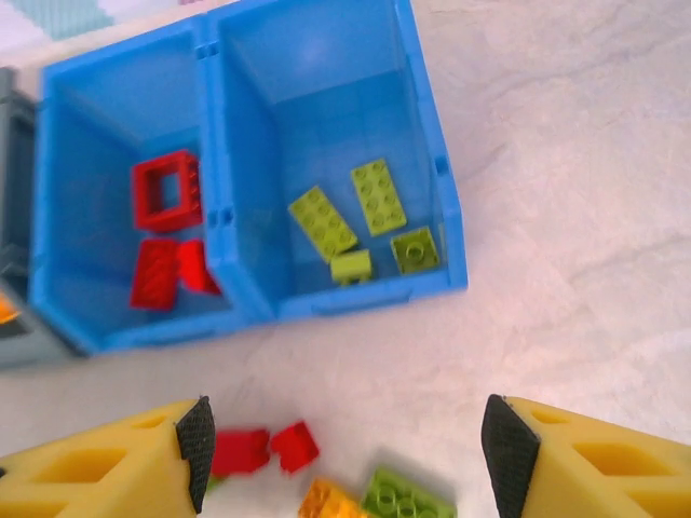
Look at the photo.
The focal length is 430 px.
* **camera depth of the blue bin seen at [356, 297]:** 30.7 cm
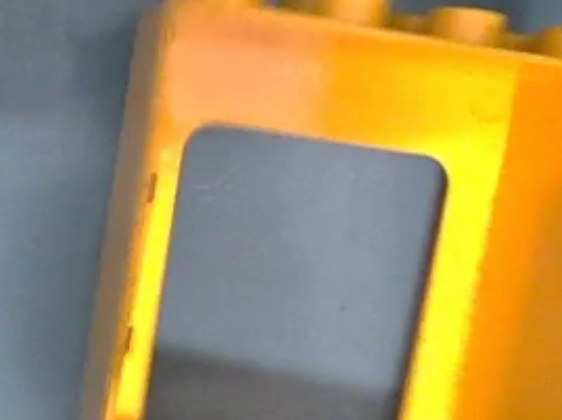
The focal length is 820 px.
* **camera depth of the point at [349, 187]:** 13.7 cm
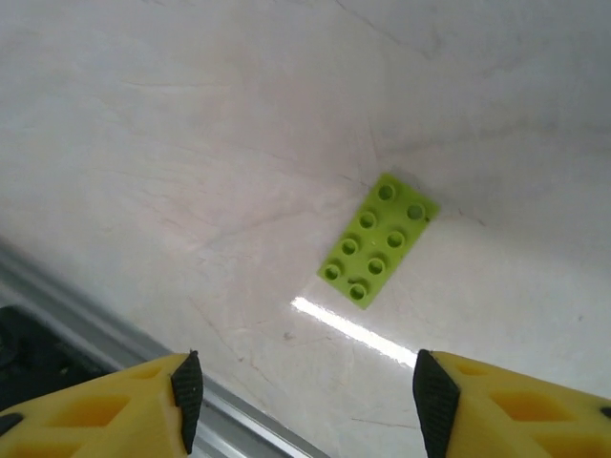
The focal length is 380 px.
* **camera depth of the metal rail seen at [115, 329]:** 27.6 cm
